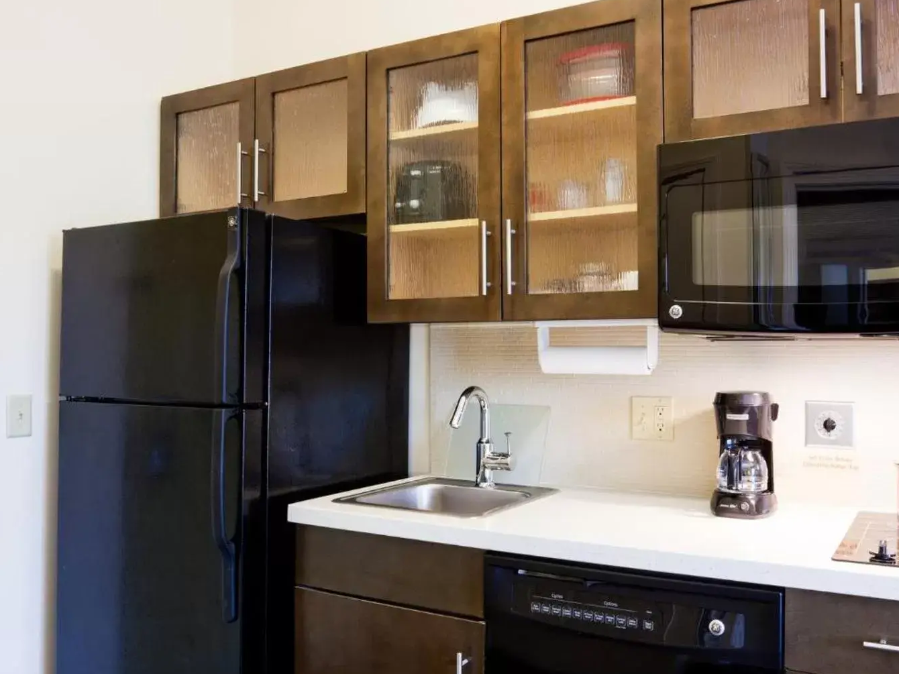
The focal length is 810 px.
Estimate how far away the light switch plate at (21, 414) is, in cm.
217.2
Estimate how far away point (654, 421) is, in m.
2.121
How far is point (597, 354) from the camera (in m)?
2.004
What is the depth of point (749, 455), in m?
1.832
